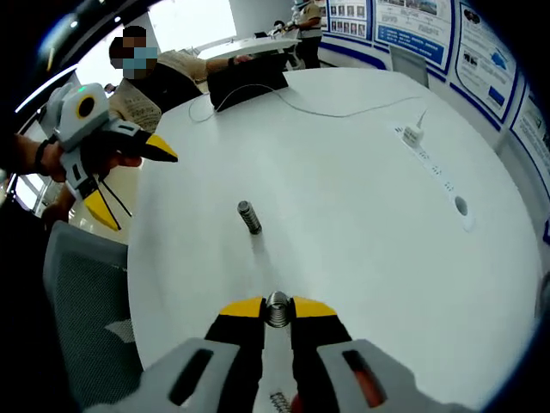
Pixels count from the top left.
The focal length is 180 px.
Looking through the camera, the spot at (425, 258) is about 17.9 centimeters away.
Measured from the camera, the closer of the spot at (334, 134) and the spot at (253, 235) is the spot at (253, 235).
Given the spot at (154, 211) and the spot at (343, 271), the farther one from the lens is the spot at (154, 211).
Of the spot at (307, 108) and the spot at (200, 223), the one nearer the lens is the spot at (200, 223).
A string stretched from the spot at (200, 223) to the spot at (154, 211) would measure 11.3 centimeters.
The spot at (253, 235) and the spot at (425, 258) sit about 23.8 centimeters from each other.
